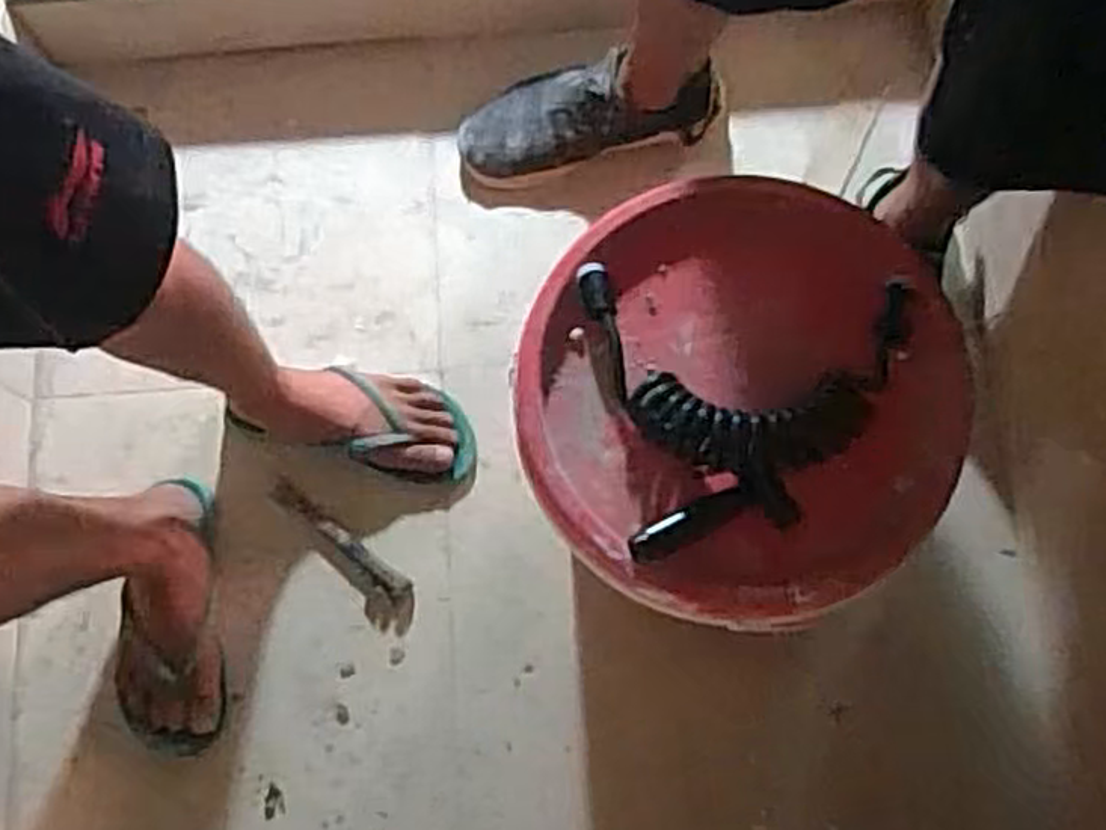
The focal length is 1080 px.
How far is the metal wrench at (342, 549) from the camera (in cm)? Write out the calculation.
Opposite edges: (284, 480), (405, 633)
True size across the view ≈ 19.3 cm
Size in the image = √((405 - 284)² + (633 - 480)²) = 195 px
Depth = focal length · true size / size in the image = 1080 · 19.3 / 195 = 106.9 cm
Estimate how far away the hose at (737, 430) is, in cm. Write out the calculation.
Opposite edges: (577, 290), (913, 292)
True size across the view ≈ 22.3 cm
Size in the image = √((913 - 577)² + (292 - 290)²) = 336 px
Depth = focal length · true size / size in the image = 1080 · 22.3 / 336 = 71.7 cm
